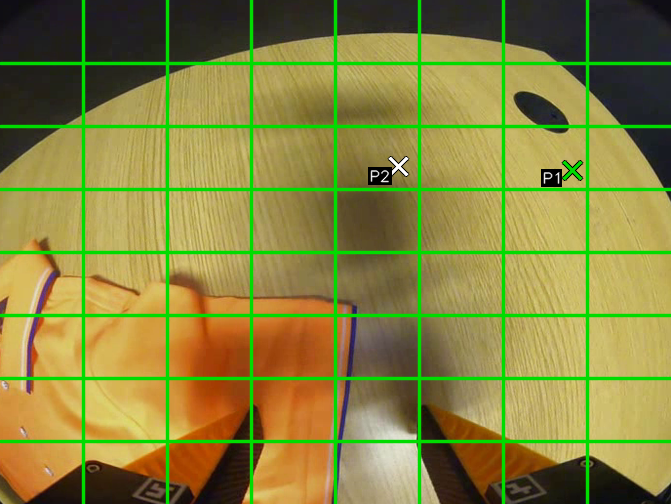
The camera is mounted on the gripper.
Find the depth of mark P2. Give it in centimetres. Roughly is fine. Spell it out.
Seventeen centimetres.
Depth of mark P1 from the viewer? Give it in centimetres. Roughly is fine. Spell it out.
Seventeen centimetres.
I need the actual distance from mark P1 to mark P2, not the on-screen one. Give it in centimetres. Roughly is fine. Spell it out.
Fourteen centimetres.
